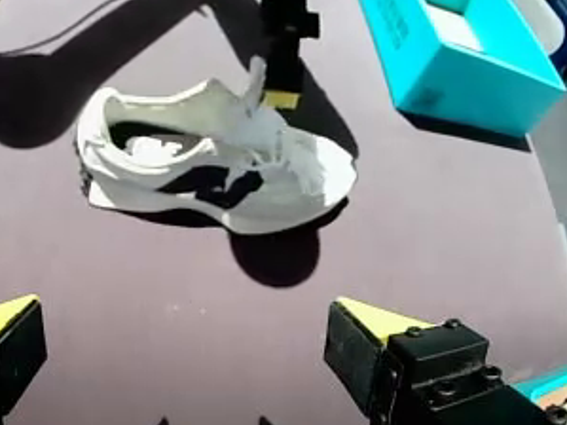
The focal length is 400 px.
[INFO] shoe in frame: YES
